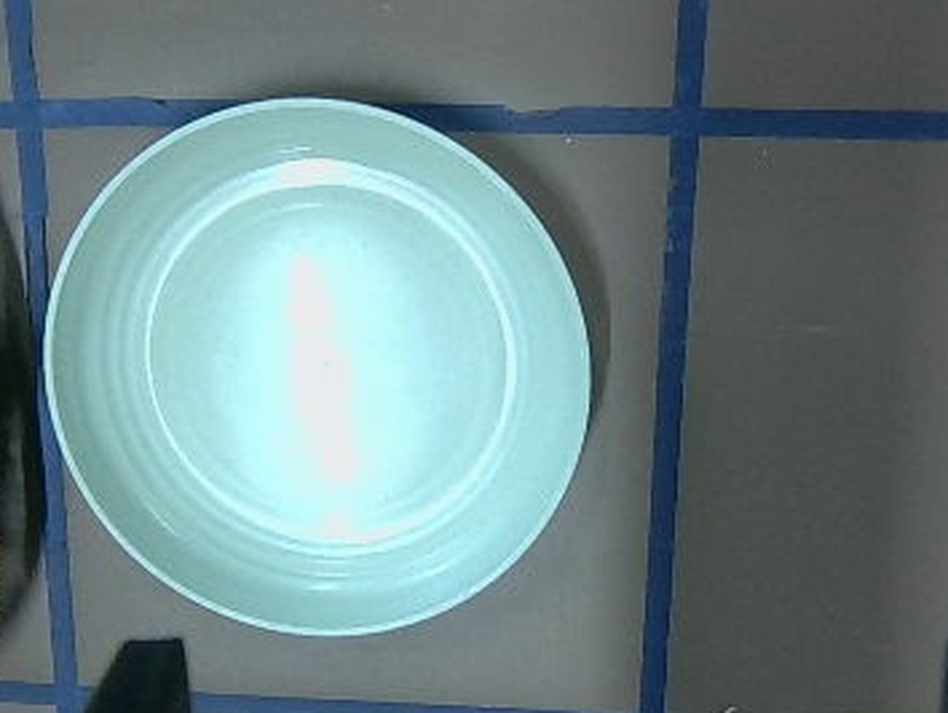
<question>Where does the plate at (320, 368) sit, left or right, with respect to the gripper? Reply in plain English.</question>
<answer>In the photo, the plate at (320, 368) is found to the left of the gripper.</answer>
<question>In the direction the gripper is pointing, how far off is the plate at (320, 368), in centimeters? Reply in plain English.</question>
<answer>Looking down the gripper's axis, the fingertips are behind the plate at (320, 368) by 31cm.</answer>
